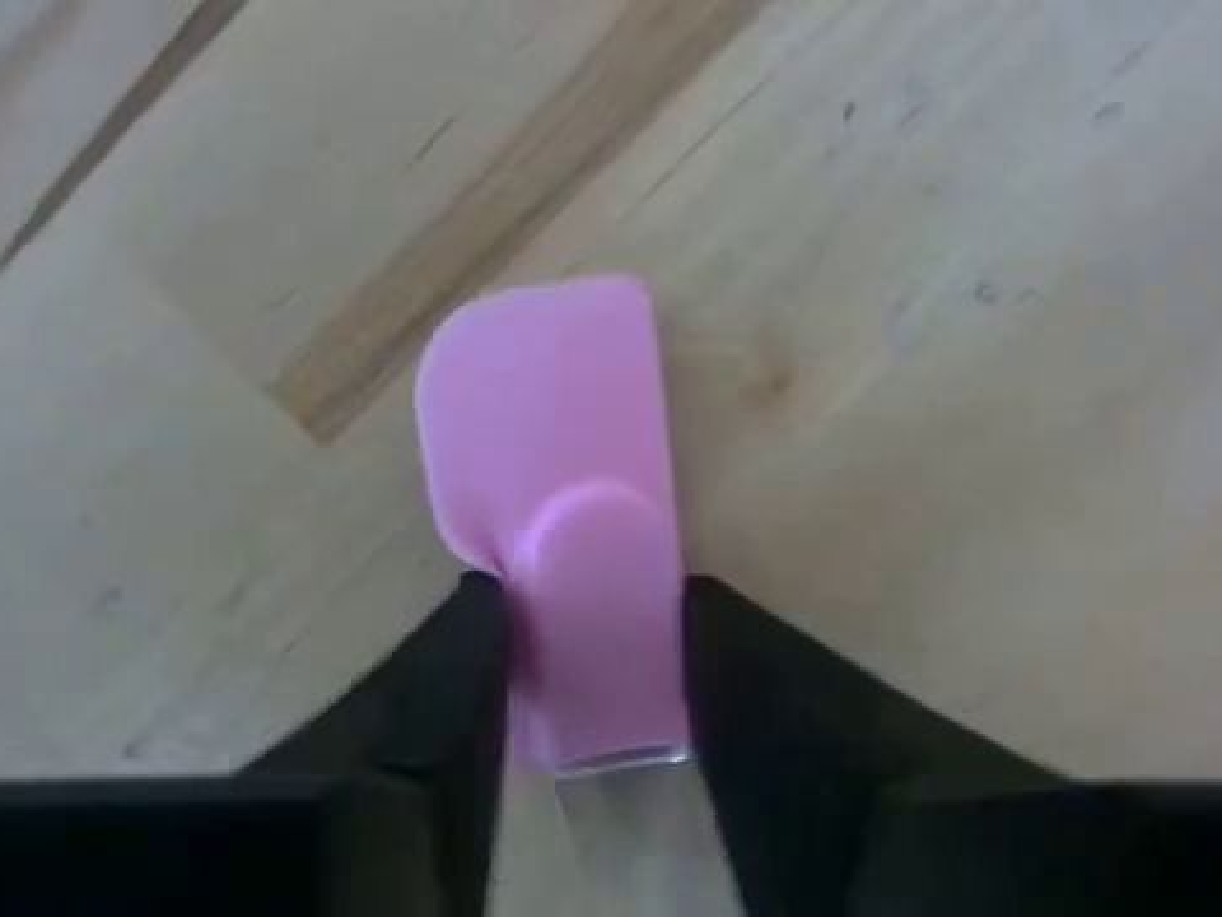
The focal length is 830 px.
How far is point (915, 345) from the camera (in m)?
0.103
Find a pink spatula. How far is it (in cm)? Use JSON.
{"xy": [540, 373], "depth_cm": 10.2}
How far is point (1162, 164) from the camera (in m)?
0.098
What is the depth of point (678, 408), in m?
0.105
